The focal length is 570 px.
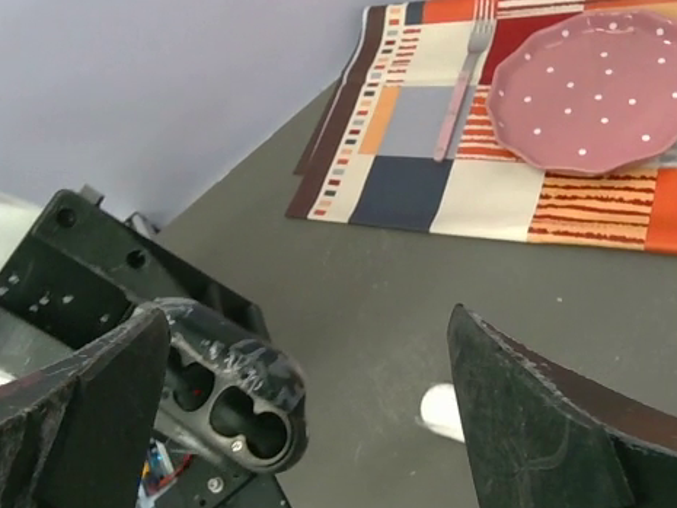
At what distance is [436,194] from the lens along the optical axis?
1.893 feet

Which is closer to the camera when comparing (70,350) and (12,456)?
(12,456)

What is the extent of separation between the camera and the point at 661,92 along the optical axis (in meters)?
0.516

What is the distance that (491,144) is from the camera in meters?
0.576

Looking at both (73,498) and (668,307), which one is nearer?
(73,498)

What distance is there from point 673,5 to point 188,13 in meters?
0.506

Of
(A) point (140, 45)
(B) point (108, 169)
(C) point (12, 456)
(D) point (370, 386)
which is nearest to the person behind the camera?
(C) point (12, 456)

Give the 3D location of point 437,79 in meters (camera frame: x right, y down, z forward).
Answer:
(0.113, -0.199, 0.650)

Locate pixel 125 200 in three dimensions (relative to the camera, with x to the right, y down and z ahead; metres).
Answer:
(-0.281, -0.071, 0.745)

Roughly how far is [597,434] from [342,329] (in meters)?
0.477

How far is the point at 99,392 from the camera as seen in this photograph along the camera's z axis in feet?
0.325

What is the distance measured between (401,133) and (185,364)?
1.622 ft

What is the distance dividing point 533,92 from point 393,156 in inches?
6.11

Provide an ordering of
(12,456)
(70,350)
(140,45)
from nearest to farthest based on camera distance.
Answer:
(12,456) → (70,350) → (140,45)

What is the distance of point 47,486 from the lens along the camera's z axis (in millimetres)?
80

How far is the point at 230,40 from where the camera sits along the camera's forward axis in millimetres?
683

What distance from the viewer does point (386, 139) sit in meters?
0.642

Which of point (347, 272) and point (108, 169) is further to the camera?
point (108, 169)

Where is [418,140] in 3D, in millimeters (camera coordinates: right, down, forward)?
(87, -123, 621)

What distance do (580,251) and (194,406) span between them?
1.299 feet

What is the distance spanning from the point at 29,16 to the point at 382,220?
0.411 meters

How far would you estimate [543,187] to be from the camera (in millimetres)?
530

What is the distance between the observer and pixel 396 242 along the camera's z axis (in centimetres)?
57.0
